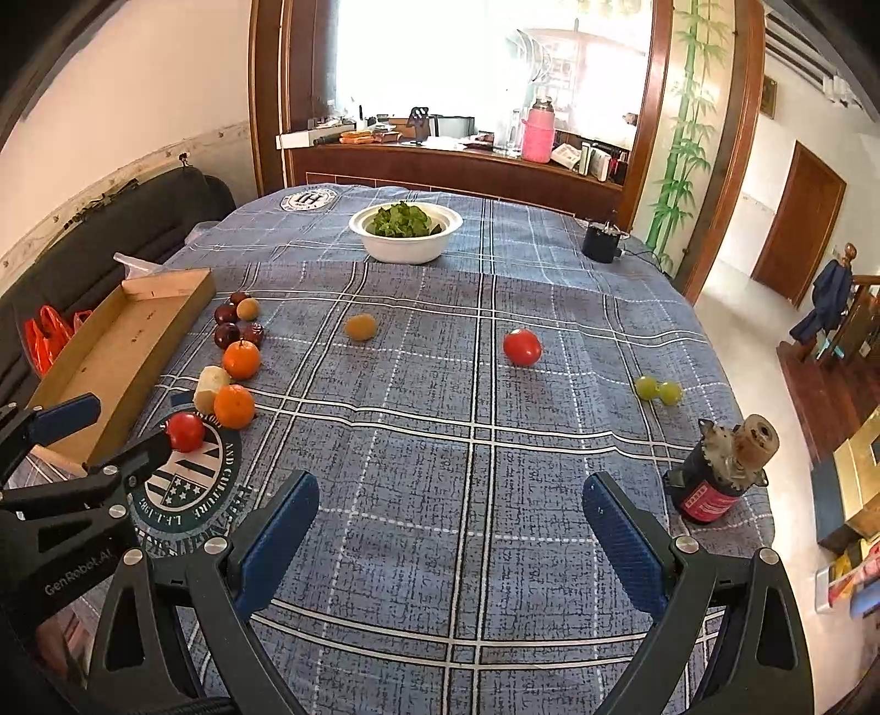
From the camera's viewpoint, should the brownish-yellow round fruit at (x=358, y=326) be moved right or left to close the sideways gap to the red tomato at (x=521, y=344)?
[A] left
[B] right
[B]
Sweeping the red tomato at (x=521, y=344) away from the brownish-yellow round fruit at (x=358, y=326) means moving it which way in the image, left or right?
[A] right
[B] left
[A]
